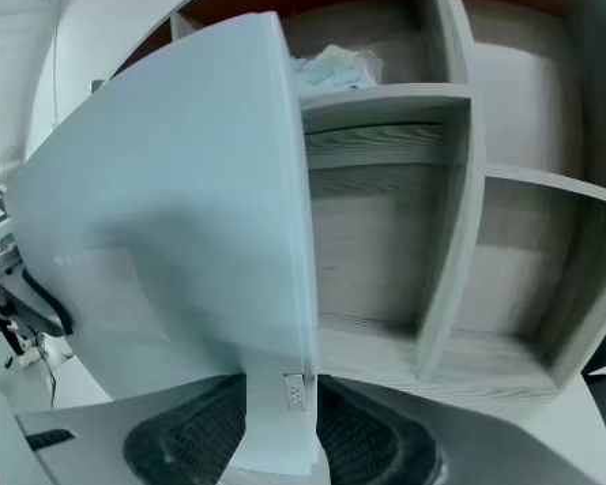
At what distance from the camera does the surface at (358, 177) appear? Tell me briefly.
Estimated at 31.6 cm.
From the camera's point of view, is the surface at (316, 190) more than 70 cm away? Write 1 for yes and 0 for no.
0
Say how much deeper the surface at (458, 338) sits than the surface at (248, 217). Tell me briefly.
22.2 cm farther.
